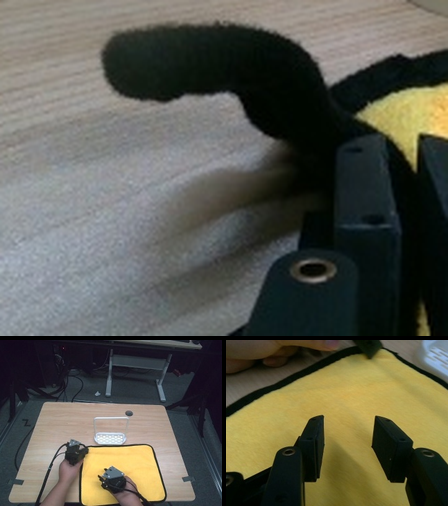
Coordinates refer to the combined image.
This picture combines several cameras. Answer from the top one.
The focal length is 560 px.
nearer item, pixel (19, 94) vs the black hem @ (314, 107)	the black hem @ (314, 107)
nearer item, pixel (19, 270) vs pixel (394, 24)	pixel (19, 270)
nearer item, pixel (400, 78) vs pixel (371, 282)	pixel (371, 282)
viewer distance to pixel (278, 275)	7 centimetres
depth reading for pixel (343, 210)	8 centimetres
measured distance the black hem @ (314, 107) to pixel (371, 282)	3 centimetres
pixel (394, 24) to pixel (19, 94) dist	9 centimetres
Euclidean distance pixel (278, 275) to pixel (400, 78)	6 centimetres
